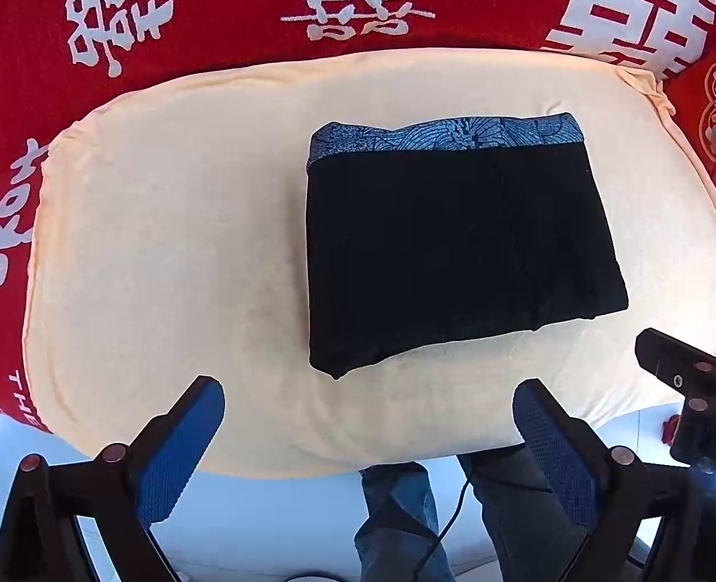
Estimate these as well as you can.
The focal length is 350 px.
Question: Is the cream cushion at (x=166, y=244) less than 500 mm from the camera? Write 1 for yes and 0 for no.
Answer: 1

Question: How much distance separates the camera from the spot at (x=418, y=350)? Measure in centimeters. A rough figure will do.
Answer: 32 cm

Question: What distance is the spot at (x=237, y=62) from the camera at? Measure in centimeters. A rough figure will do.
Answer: 39 cm

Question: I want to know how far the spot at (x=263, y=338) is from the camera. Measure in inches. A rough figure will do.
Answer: 13 in

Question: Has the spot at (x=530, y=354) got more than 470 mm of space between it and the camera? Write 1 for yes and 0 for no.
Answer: 0

